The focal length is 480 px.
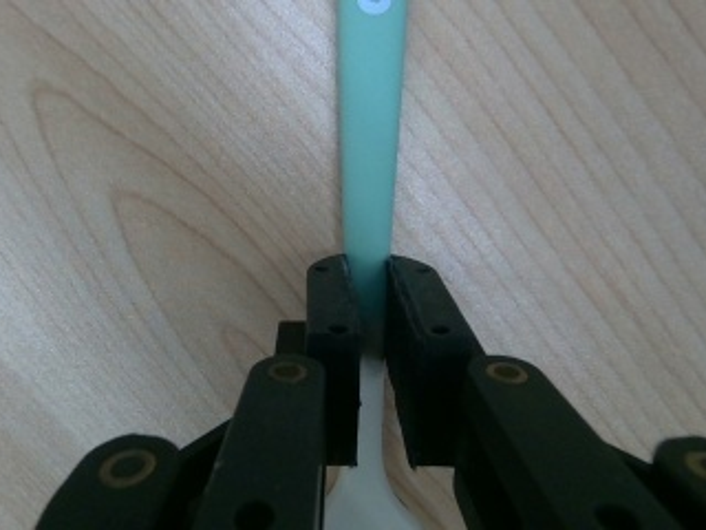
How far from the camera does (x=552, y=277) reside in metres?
0.12

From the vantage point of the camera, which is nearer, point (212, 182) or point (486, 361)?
point (486, 361)

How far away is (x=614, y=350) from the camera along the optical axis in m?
0.12

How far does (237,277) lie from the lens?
11.0 cm

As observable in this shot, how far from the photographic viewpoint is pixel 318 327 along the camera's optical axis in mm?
73

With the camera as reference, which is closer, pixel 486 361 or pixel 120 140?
pixel 486 361

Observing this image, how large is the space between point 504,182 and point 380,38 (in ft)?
0.16

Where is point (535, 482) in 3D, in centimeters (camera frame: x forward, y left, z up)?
(5.1, -1.9, -2.3)

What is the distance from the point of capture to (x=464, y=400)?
7.2 cm

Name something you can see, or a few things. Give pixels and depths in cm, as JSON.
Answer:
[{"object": "utensil", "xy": [371, 133], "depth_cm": 8.5}]

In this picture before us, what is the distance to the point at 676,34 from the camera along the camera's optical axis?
0.11 meters

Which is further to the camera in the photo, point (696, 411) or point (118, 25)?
point (696, 411)

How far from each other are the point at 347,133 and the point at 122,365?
75 mm

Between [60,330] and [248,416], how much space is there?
0.07 meters

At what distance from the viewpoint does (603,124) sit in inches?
4.45

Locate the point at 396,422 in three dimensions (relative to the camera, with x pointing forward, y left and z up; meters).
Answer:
(0.102, -0.009, -0.033)

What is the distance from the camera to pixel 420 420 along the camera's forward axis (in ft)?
0.25

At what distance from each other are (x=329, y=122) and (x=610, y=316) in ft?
0.27
